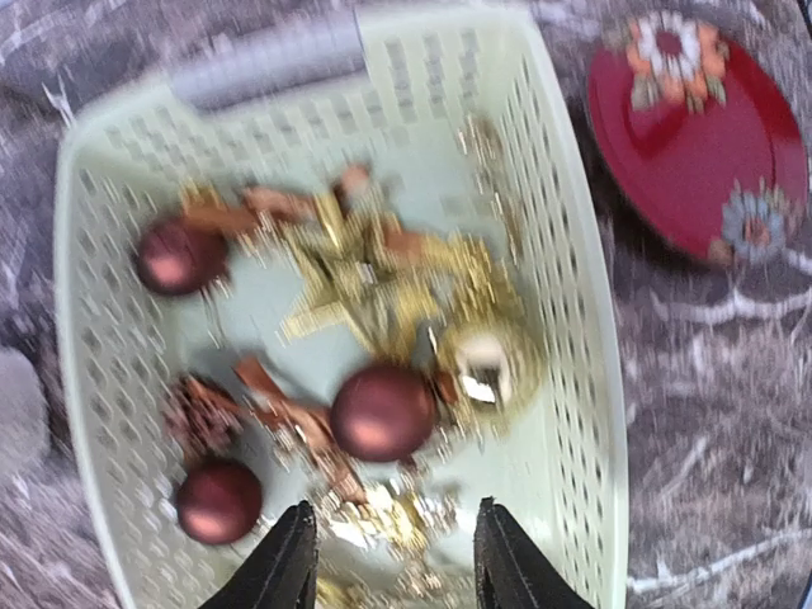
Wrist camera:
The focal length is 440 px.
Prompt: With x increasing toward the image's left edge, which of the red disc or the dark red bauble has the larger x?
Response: The dark red bauble.

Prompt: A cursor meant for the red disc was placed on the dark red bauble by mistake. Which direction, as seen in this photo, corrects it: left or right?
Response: Right.

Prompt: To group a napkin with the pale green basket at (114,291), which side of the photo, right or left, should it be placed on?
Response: Left.

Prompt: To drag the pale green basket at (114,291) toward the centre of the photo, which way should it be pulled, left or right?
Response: Right.

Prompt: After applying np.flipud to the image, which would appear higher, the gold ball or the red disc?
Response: The gold ball.

